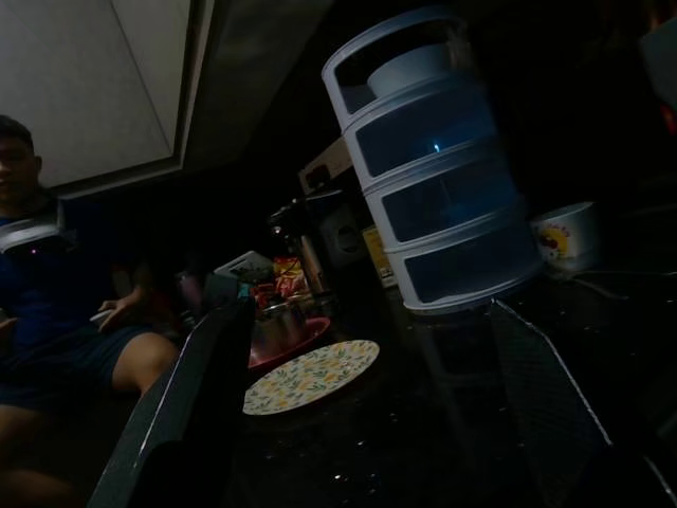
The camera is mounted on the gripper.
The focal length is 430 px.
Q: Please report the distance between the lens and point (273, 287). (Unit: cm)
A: The depth is 123.7 centimeters.
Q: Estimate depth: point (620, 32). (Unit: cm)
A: Its depth is about 53.4 centimeters.
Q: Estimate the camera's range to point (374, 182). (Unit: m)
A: Approximately 0.658 meters.
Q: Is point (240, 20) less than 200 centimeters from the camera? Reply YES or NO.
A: YES
